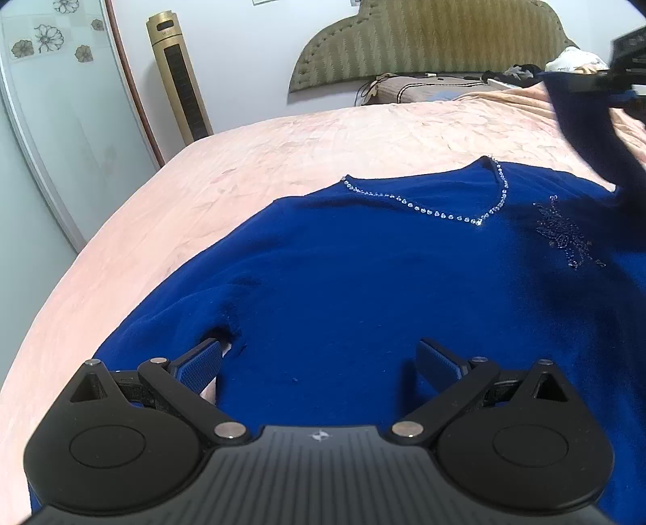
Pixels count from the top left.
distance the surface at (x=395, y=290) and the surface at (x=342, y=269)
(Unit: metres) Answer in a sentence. I'd say 0.048 metres.
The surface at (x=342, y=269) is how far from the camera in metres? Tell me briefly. Estimated at 0.245 metres.
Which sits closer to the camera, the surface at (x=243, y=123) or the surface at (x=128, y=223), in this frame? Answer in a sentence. I'd say the surface at (x=128, y=223).
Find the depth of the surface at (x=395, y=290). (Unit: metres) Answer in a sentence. It's about 0.219 metres away.
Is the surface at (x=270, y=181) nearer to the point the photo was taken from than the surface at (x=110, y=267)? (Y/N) N.
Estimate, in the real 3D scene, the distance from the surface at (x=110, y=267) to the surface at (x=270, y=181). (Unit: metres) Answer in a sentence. It's about 0.249 metres.
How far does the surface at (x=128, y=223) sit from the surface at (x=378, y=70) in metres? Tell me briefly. Around 1.367 metres.
